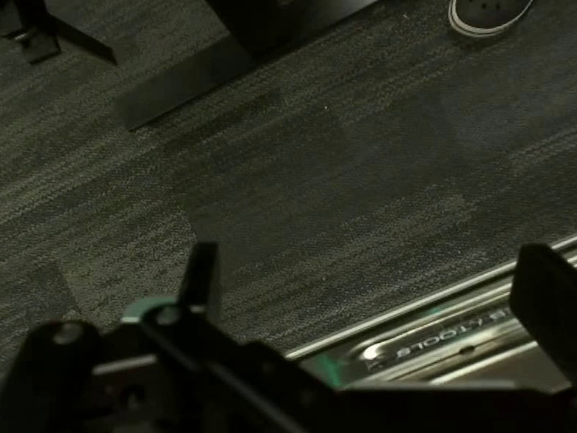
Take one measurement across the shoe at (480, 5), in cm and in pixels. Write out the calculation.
Actual size ≈ 13.2 cm
Edge pixels: (448, 5), (531, 5)
Size in the image = 531 - 448 = 83 px
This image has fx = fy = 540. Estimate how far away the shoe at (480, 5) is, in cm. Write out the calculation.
Depth = focal length * actual size / size in the image = 540 * 13.2 / 83 = 85.9 cm
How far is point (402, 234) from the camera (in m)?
0.991
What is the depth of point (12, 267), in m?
1.121
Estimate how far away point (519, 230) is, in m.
0.957
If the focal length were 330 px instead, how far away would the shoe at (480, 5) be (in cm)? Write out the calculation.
Depth = focal length * actual size / size in the image = 330 * 13.2 / 83 = 52.5 cm
